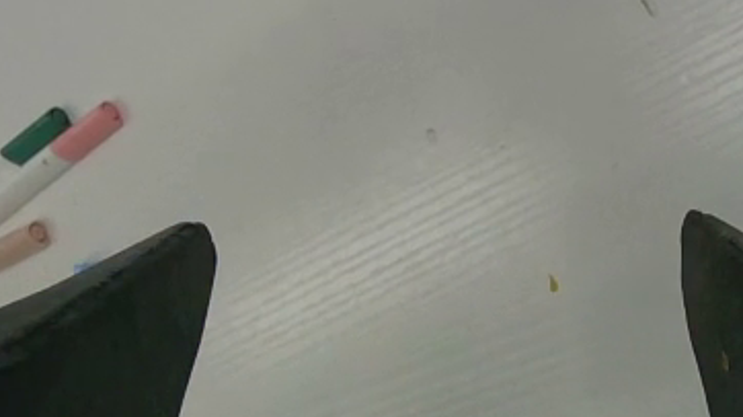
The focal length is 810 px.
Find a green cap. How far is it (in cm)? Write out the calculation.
Position in the image: (54, 122)
Edges: (7, 160), (65, 113)
Apparent size = √((65 - 7)² + (160 - 113)²) = 75 px
True size ≈ 3.3 cm
Depth = focal length × true size / apparent size = 810 × 3.3 / 75 = 35.6 cm
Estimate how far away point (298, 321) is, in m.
0.316
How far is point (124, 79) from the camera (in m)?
0.345
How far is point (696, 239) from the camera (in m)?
0.138
